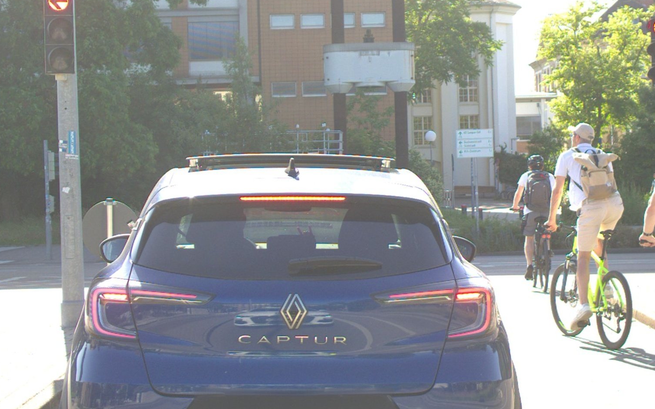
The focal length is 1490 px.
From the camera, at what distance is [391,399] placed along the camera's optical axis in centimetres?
529

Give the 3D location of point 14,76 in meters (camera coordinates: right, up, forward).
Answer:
(-11.10, 4.53, 52.87)

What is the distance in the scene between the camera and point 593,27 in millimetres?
78752

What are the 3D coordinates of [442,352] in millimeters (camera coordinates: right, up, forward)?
(426, -543, 5501)

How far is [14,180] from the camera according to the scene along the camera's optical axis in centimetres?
5705

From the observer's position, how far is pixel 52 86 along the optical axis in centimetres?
5285

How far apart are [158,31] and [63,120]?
9.86 meters

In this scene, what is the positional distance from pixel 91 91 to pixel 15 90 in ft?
8.58

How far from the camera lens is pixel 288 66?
79.4 meters

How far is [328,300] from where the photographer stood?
5.37 meters

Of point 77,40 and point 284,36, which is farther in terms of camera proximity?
point 284,36

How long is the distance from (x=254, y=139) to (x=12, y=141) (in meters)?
12.9

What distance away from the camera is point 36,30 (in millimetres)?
61860

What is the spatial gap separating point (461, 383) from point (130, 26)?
165ft

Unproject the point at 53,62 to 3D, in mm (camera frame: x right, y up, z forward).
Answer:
(-10078, 5194, 54805)

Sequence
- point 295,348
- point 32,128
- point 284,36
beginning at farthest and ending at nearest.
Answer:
point 284,36
point 32,128
point 295,348

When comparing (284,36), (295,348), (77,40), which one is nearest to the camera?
(295,348)

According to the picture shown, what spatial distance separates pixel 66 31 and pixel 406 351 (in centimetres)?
6084

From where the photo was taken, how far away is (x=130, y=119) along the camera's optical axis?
2174 inches

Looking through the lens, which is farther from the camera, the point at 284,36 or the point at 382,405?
the point at 284,36

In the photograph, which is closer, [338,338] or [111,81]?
[338,338]

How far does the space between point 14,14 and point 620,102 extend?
36.1 meters

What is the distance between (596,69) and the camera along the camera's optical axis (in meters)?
75.3
